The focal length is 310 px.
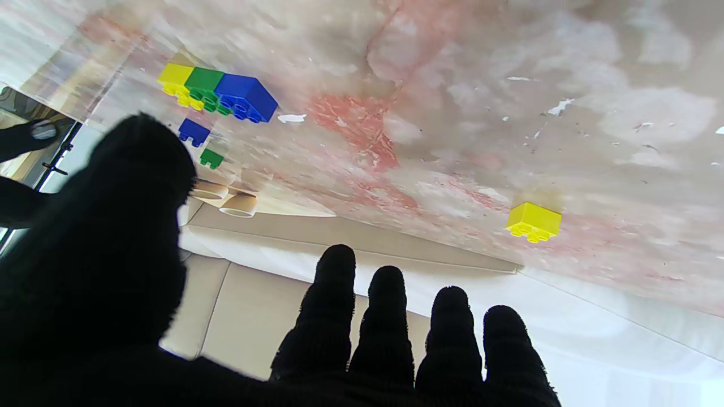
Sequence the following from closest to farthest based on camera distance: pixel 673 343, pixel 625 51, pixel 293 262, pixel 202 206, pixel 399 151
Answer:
pixel 625 51
pixel 399 151
pixel 673 343
pixel 293 262
pixel 202 206

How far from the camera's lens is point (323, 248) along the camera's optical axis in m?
0.61

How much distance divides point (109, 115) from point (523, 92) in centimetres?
59.1

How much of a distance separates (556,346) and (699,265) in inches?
9.09

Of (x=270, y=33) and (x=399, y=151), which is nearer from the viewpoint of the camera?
(x=270, y=33)

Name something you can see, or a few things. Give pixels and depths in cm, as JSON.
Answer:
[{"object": "loose yellow brick", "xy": [534, 220], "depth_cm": 25.7}, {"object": "loose blue brick", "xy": [194, 131], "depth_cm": 39.5}]

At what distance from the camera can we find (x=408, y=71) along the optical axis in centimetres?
16.5

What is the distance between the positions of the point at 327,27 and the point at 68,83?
45.1 centimetres

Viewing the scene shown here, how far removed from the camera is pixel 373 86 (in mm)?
188

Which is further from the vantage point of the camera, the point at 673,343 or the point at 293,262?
the point at 293,262

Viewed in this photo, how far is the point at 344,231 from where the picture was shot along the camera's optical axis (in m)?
0.60

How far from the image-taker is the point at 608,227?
250mm

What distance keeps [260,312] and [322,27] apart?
58.1cm

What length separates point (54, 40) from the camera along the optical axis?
0.944ft

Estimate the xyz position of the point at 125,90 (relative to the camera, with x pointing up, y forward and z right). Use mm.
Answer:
(134, 345, -272)

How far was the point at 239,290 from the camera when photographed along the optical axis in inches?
25.86

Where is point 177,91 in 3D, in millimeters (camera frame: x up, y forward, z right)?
(97, 253, -155)

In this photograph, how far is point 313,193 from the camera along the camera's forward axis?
19.35 inches
